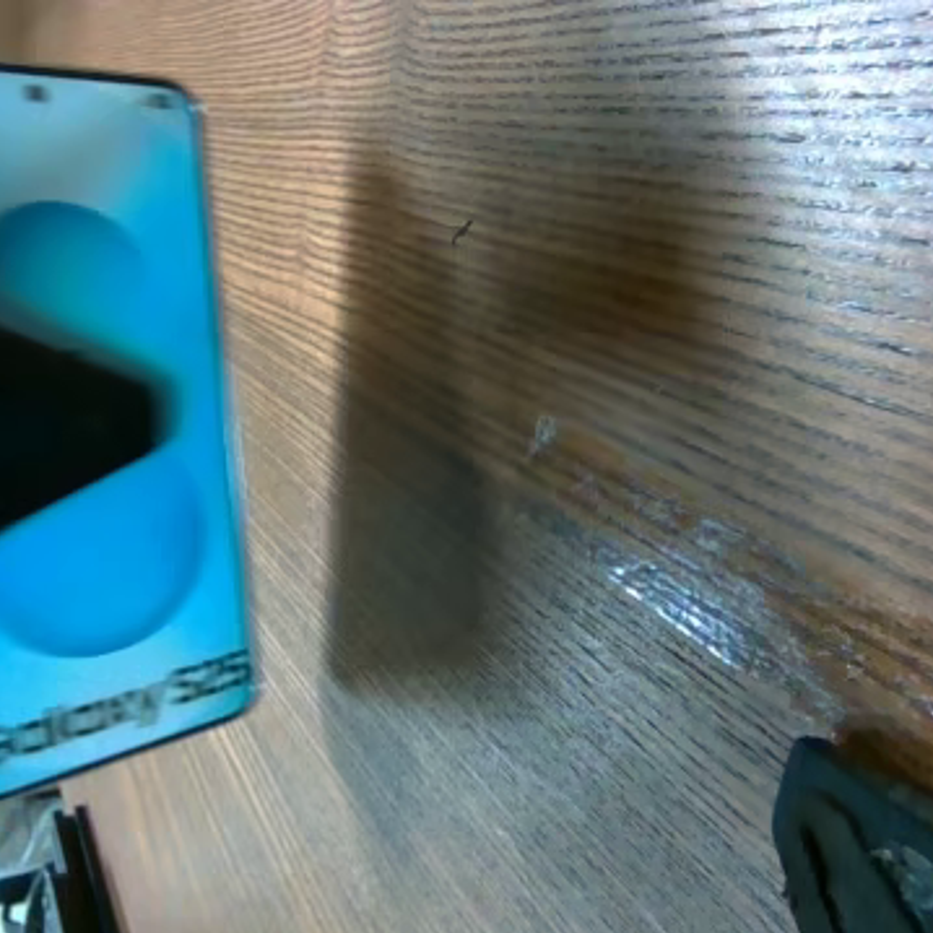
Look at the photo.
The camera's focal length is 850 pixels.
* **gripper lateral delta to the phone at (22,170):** left by 6.8 centimetres
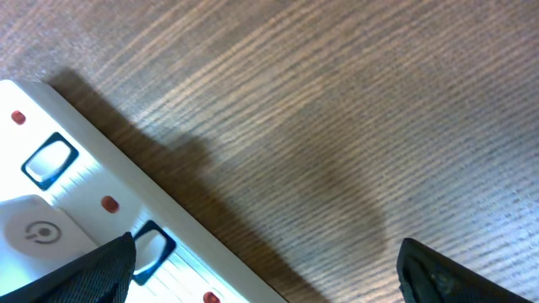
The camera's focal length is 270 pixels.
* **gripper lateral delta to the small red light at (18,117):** left by 10.2 centimetres
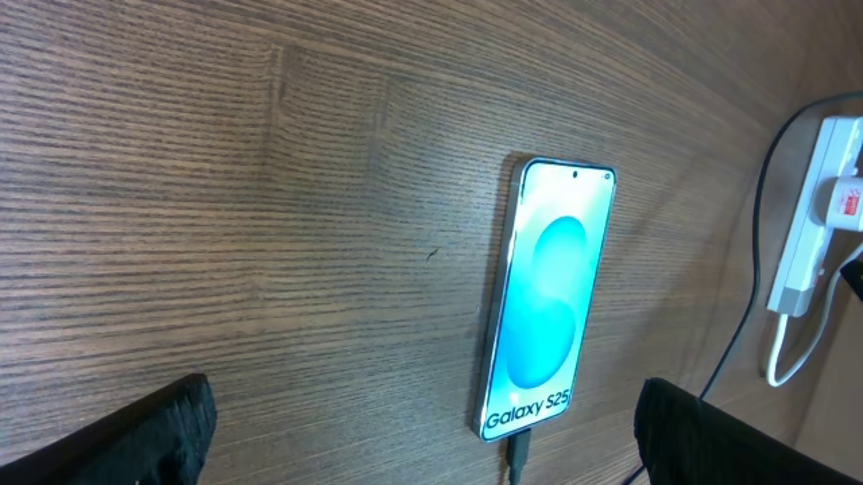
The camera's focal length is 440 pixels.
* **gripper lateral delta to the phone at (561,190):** right by 6.2 centimetres
